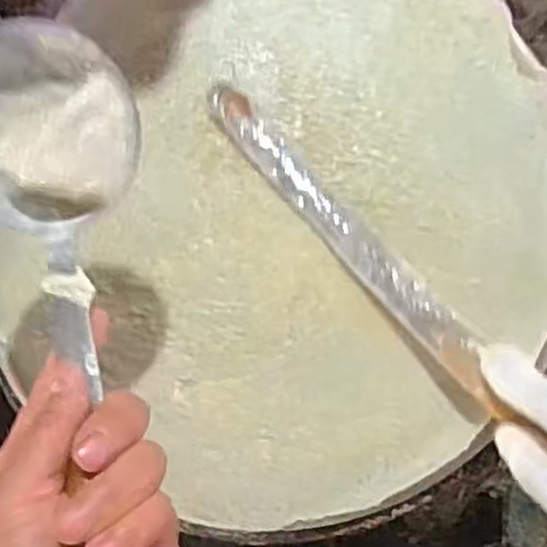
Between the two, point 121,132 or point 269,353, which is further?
point 269,353

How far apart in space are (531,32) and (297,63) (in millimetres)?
1050

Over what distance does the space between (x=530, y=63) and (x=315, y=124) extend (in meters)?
0.134

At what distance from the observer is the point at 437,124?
0.515 metres

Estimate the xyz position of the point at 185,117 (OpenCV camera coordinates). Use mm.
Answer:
(-57, -97, 523)

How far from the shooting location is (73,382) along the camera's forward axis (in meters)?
0.306

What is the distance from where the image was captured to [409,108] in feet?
1.700

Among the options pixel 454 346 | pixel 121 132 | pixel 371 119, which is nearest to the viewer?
pixel 121 132

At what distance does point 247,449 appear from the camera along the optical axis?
1.561 feet

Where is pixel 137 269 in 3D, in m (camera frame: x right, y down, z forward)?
(-0.087, -0.001, 0.502)

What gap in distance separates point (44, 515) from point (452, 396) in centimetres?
27.2

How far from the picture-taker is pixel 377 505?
464mm

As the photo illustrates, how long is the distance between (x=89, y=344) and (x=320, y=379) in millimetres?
186

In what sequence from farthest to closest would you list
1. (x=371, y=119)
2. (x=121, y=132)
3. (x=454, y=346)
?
(x=371, y=119), (x=454, y=346), (x=121, y=132)

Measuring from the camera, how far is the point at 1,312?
20.46 inches

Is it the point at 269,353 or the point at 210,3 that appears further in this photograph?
the point at 210,3

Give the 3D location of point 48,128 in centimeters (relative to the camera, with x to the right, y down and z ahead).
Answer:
(-11.0, -6.9, 39.5)

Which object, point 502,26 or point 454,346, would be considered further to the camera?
point 502,26

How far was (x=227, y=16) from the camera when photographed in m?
0.535

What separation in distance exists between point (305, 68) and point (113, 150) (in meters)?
0.175

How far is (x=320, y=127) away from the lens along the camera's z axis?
51.6cm

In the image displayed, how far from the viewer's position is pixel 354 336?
1.586 feet

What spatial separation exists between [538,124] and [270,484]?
0.274 m
